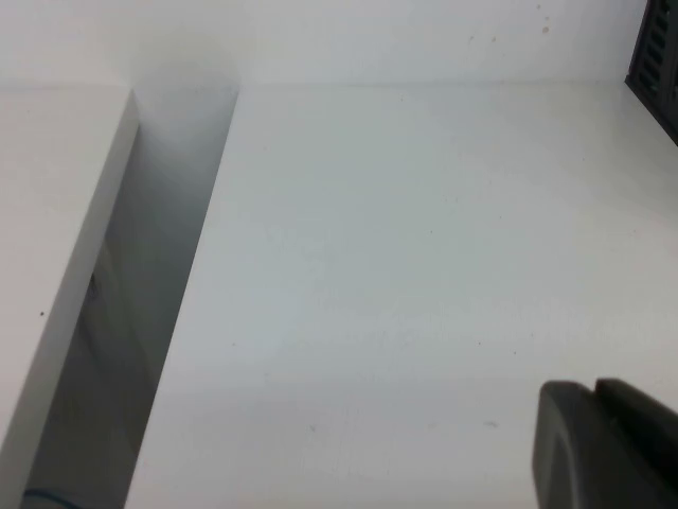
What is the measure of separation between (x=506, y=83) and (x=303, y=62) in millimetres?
169

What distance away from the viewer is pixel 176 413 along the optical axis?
285 millimetres

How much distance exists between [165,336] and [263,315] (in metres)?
0.391

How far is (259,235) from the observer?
1.255ft

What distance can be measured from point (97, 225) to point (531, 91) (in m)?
0.349

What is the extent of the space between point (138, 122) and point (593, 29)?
14.61 inches

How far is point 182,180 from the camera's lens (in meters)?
0.575

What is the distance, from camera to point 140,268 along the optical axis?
63.5 cm

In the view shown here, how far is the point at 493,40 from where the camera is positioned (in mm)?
508

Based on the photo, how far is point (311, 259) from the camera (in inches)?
14.42

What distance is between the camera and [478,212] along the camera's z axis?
400 mm

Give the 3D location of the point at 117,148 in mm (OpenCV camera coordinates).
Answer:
(-159, -83, 469)

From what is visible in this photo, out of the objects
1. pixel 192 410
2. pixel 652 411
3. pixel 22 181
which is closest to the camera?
pixel 652 411

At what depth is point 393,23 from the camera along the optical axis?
0.496 meters

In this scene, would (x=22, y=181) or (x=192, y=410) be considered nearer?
(x=192, y=410)

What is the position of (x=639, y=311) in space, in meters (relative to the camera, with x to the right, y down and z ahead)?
(0.158, 0.025, 0.336)

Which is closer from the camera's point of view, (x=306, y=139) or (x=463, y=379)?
(x=463, y=379)

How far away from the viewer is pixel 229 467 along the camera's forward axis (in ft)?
0.871

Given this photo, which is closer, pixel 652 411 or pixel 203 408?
pixel 652 411

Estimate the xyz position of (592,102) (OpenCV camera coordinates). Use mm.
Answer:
(203, -127, 509)

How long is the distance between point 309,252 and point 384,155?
0.387ft

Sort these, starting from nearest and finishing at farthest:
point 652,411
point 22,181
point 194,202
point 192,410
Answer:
1. point 652,411
2. point 192,410
3. point 22,181
4. point 194,202

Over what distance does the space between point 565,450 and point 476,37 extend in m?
0.470
